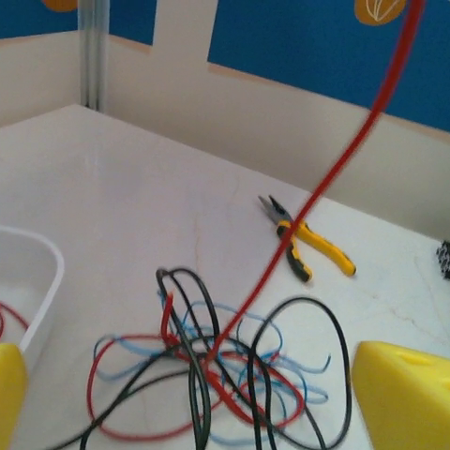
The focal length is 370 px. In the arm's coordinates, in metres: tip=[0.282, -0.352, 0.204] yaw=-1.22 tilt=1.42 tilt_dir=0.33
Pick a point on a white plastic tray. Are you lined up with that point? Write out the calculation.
White plastic tray: pixel (15, 264)
Going straight down, the gripper lands: below the image
Offset right in the image ≈ -0.129 m
Offset up in the image ≈ 0.188 m
Image right, in the arm's axes = (cos(yaw), sin(yaw)) = (cos(-1.22), sin(-1.22)) = (0.344, -0.939)
Image up, in the arm's axes = (-sin(yaw), cos(yaw)) = (0.939, 0.344)
Move = offset right × image right + offset up × image up = -0.129 × (0.344, -0.939) + 0.188 × (0.939, 0.344) = (0.132, 0.186) m
New position = tip + move = (0.282, -0.352) + (0.132, 0.186) = (0.414, -0.166) m
Distance to move = √(0.132² + 0.186²) = 0.228 m
Lined up (within 0.02 m)? 0.228 ≥ 0.02, so no
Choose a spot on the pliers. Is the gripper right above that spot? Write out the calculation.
Pliers: pixel (276, 211)
Going straight down, the gripper lands: below the image
Offset right in the image ≈ 0.147 m
Offset up in the image ≈ 0.358 m
Image right, in the arm's axes = (cos(yaw), sin(yaw)) = (cos(-1.22), sin(-1.22)) = (0.344, -0.939)
Image up, in the arm's axes = (-sin(yaw), cos(yaw)) = (0.939, 0.344)
Move = offset right × image right + offset up × image up = 0.147 × (0.344, -0.939) + 0.358 × (0.939, 0.344) = (0.387, -0.015) m
New position = tip + move = (0.282, -0.352) + (0.387, -0.015) = (0.669, -0.367) m
Distance to move = √(0.387² + (-0.015)²) = 0.387 m
Lined up (within 0.02 m)? 0.387 ≥ 0.02, so no
